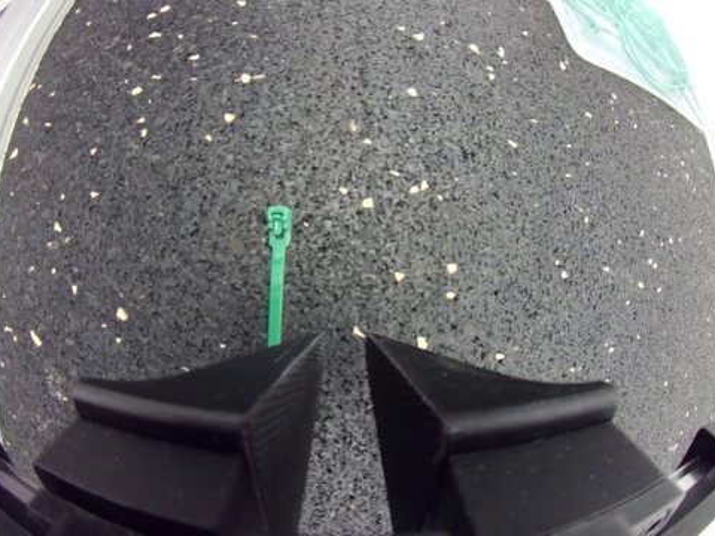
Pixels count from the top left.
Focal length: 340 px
viewer distance to the spot at pixel column 322, row 429 (m): 0.122
the spot at pixel column 346, row 79 camera range (m): 0.136
measured distance the spot at pixel column 548, row 18 to the spot at pixel column 295, row 231 (m): 0.231
the spot at pixel column 97, row 188 distance from lens (m): 0.116
d(the spot at pixel column 97, row 188, the spot at pixel column 325, row 234) (m): 0.108
farther of the spot at pixel column 548, row 18 and the spot at pixel column 295, row 231: spot at pixel column 548, row 18
